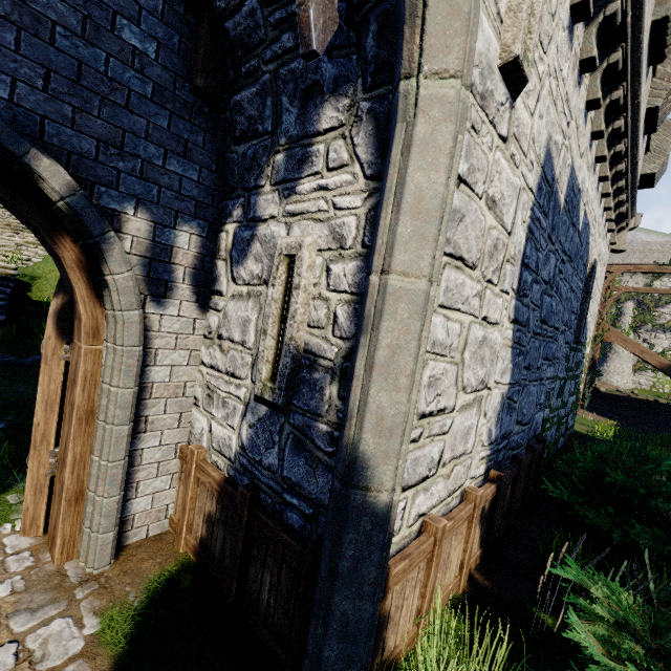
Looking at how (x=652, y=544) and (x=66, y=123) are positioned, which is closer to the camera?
(x=66, y=123)

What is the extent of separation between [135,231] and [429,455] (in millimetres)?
3521

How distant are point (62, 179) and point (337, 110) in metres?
2.23

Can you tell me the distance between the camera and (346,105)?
261 centimetres

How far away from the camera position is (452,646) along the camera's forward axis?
119 inches

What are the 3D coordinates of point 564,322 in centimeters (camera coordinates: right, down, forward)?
(520, -30, 762)

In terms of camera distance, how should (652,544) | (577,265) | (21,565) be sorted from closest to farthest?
(21,565), (652,544), (577,265)

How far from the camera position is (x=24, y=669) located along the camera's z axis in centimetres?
238

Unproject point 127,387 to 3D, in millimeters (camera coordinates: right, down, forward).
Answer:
(-1981, 494, 3193)

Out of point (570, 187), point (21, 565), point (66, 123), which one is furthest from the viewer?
point (570, 187)

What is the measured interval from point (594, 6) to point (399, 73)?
544cm

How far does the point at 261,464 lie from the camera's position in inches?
121

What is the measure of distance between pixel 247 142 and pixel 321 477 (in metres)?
3.35

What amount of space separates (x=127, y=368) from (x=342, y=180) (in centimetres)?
259

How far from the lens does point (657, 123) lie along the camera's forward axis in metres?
9.45

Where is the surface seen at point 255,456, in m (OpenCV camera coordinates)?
(-0.75, 1.13, 3.14)

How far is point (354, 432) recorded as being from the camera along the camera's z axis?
2125 millimetres

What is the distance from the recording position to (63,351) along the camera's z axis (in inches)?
136

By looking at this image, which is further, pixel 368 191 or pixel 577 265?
pixel 577 265

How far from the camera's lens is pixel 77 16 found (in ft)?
8.99

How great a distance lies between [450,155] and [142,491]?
4.33 m

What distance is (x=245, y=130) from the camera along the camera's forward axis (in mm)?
3520

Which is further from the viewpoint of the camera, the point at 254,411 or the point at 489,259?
the point at 489,259
